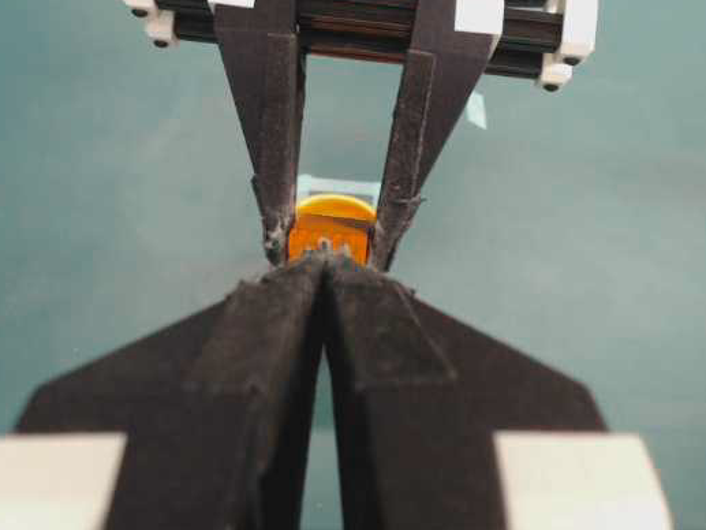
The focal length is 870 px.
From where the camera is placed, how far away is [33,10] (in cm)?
68.1

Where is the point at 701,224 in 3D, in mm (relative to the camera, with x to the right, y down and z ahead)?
(208, -24, 527)

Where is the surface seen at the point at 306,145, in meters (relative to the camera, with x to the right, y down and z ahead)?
(-0.030, -0.078, 0.562)

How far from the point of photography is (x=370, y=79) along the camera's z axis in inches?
24.74

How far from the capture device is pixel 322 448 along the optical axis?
1.270ft

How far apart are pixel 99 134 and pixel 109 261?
0.13 meters

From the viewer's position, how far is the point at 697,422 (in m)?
0.41

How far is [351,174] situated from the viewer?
0.54 m

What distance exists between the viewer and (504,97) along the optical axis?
0.62 m

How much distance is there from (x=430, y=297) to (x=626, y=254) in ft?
0.40

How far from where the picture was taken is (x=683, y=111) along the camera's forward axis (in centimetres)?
62.1

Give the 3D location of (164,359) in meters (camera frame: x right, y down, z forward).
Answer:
(-0.020, 0.010, 0.091)

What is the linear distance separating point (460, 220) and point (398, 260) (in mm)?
54

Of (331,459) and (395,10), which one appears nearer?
(395,10)

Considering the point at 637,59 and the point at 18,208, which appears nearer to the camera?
the point at 18,208

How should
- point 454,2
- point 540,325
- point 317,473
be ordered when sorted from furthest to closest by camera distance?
1. point 540,325
2. point 317,473
3. point 454,2

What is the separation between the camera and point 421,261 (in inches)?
19.20

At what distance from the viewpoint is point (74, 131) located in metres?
0.56

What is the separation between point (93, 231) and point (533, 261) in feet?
0.82

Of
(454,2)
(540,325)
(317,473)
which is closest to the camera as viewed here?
(454,2)

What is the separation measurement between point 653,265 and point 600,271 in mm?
32

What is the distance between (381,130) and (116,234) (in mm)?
193

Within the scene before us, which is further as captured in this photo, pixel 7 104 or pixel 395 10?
pixel 7 104
